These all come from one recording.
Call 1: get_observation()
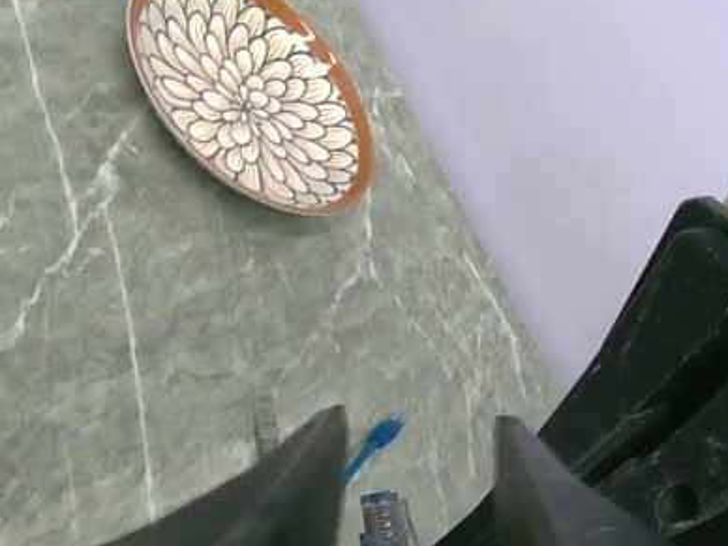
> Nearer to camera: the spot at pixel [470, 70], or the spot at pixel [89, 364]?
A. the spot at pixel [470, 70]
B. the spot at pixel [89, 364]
B. the spot at pixel [89, 364]
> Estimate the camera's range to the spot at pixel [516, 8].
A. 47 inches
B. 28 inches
B. 28 inches
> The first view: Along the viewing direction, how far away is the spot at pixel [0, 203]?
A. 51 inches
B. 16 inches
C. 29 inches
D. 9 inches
B. 16 inches
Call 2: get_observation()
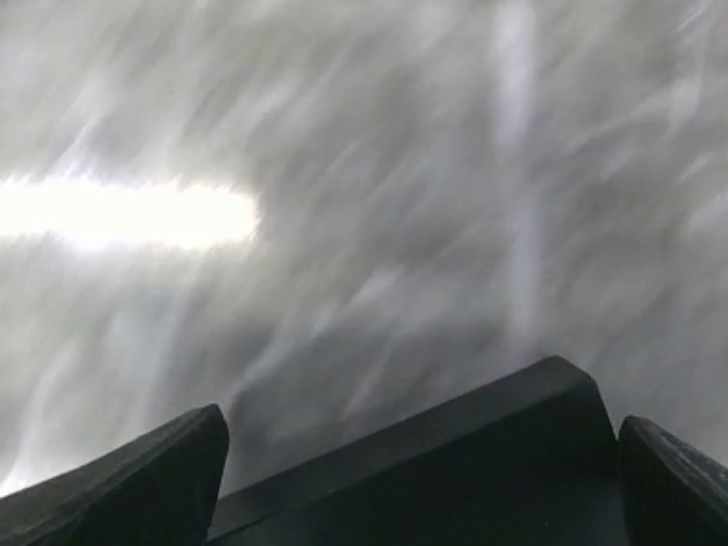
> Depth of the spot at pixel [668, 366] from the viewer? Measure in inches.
7 inches
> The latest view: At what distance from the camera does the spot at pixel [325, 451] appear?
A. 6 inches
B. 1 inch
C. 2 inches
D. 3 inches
A. 6 inches
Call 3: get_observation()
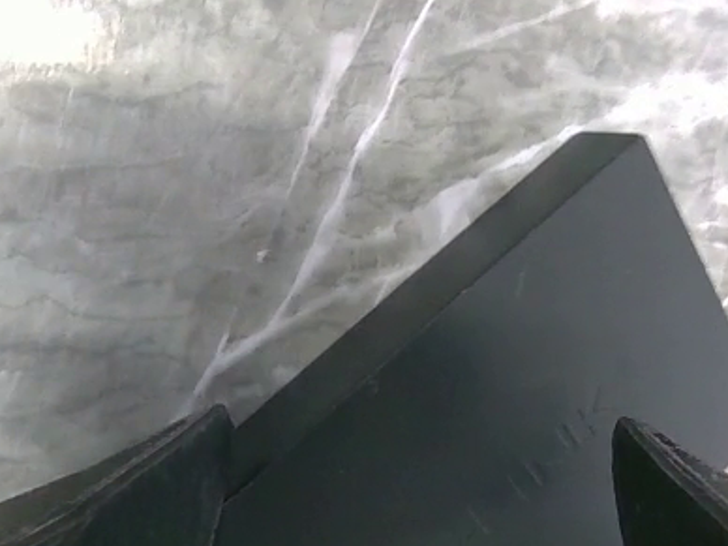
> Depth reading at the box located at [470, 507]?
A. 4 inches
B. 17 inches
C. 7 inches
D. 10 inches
C. 7 inches
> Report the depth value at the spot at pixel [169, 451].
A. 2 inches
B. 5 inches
B. 5 inches
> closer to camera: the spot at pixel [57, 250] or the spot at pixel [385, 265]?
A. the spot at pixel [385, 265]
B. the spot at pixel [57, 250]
B. the spot at pixel [57, 250]
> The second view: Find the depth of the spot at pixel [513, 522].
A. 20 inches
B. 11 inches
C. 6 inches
C. 6 inches
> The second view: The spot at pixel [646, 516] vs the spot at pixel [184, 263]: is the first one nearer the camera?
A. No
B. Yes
B. Yes
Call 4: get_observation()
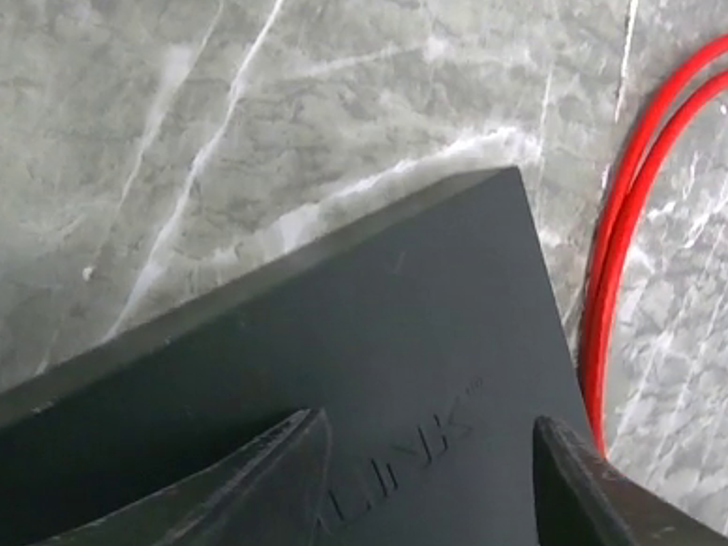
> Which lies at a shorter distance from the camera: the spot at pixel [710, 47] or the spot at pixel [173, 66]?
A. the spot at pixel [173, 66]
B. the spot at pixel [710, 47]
A. the spot at pixel [173, 66]
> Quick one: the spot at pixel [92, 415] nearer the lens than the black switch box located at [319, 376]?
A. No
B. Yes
B. Yes
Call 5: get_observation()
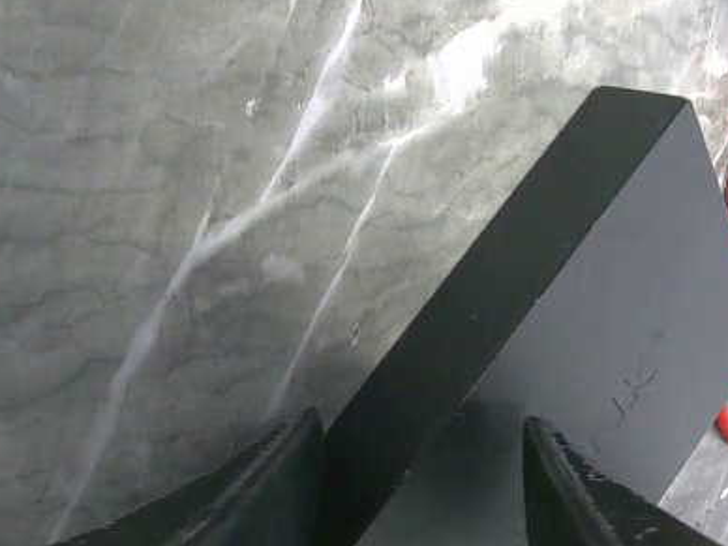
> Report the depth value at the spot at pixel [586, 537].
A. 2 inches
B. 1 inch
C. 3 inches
C. 3 inches
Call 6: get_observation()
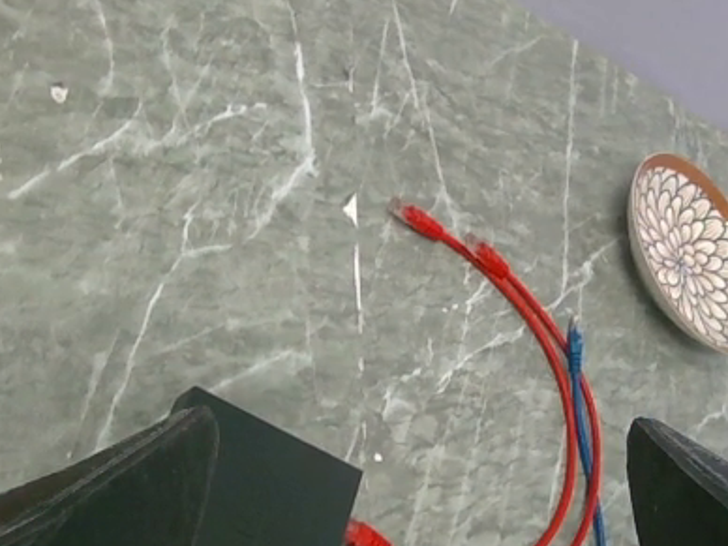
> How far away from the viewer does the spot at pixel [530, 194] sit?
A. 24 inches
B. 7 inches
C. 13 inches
A. 24 inches
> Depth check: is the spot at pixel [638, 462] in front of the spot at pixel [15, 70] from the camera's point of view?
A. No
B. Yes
B. Yes
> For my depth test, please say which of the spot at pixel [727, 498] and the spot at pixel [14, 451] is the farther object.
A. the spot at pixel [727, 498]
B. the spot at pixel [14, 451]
B. the spot at pixel [14, 451]
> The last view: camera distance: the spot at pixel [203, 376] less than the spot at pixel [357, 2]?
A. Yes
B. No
A. Yes
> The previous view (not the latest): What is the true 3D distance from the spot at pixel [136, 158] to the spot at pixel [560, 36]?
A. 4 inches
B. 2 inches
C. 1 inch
A. 4 inches
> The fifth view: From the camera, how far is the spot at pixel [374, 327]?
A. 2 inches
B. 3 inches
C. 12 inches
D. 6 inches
D. 6 inches
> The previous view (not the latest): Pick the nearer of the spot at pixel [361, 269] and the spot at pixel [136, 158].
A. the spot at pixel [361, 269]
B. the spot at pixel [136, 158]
B. the spot at pixel [136, 158]
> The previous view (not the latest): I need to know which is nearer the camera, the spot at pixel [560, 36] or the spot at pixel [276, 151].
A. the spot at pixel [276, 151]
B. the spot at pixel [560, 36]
A. the spot at pixel [276, 151]
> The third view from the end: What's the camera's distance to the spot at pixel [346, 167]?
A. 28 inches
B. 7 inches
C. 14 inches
B. 7 inches
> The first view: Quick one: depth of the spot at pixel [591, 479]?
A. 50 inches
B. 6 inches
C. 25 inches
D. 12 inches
B. 6 inches
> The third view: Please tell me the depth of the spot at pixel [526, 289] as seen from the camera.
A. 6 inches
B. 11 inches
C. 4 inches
A. 6 inches
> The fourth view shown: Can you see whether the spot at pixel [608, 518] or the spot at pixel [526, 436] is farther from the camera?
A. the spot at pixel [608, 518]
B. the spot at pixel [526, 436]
B. the spot at pixel [526, 436]
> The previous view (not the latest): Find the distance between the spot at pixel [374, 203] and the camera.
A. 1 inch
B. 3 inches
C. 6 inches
C. 6 inches
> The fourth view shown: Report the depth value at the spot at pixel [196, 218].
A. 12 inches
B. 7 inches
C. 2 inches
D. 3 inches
B. 7 inches
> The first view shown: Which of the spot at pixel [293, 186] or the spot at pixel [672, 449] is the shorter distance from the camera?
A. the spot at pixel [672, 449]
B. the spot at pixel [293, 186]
A. the spot at pixel [672, 449]
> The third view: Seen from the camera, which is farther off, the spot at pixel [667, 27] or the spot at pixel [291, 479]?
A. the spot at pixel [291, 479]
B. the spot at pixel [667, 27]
B. the spot at pixel [667, 27]
